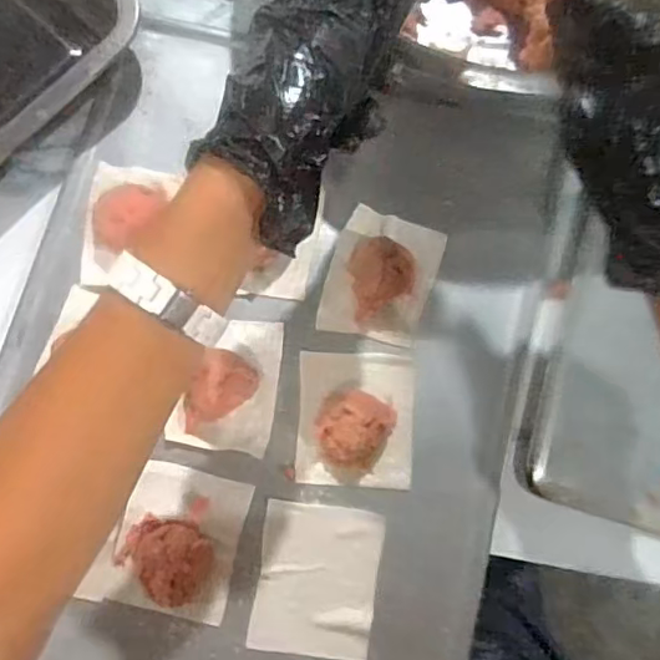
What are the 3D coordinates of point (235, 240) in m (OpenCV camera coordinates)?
(-0.038, -0.035, 0.275)

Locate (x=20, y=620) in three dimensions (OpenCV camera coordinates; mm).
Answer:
(-115, 108, 257)

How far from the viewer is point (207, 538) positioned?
1.346 feet

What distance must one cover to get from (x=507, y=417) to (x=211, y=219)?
0.862 ft

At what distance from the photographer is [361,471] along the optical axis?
43.7 cm

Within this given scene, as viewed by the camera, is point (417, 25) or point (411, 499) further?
point (417, 25)

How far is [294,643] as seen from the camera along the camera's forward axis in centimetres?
41.7

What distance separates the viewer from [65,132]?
48.3 cm

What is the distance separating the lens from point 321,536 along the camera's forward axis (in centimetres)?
43.2

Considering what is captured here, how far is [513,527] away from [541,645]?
0.419 feet

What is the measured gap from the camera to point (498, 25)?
1.623 feet

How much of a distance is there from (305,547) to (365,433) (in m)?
0.08

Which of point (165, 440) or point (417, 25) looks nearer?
point (165, 440)

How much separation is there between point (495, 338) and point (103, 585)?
0.949 feet

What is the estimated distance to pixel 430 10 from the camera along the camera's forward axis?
1.666 feet

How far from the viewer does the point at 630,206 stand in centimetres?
29.1

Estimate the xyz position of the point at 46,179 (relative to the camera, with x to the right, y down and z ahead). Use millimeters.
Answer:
(-197, -104, 478)

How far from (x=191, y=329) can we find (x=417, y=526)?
0.759 ft

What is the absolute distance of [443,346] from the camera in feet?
1.50

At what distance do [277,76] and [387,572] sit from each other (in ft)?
0.99
